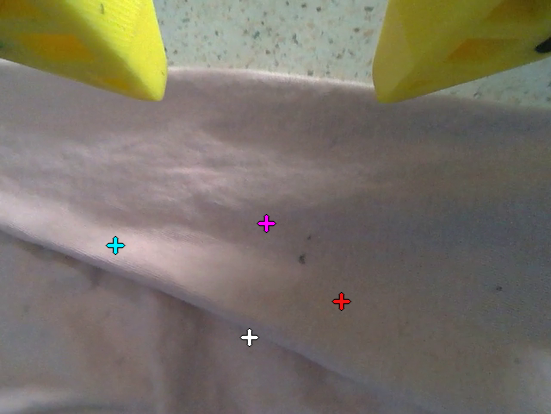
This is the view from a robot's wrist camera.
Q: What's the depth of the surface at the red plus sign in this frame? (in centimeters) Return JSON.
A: {"answer_cm": 11.6}
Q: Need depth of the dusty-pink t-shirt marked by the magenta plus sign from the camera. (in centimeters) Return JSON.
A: {"answer_cm": 13.3}
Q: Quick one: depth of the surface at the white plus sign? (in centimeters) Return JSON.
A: {"answer_cm": 12.4}
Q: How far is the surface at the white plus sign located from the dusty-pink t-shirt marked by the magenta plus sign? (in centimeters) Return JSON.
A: {"answer_cm": 4.3}
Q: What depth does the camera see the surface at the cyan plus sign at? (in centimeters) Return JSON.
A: {"answer_cm": 15.5}
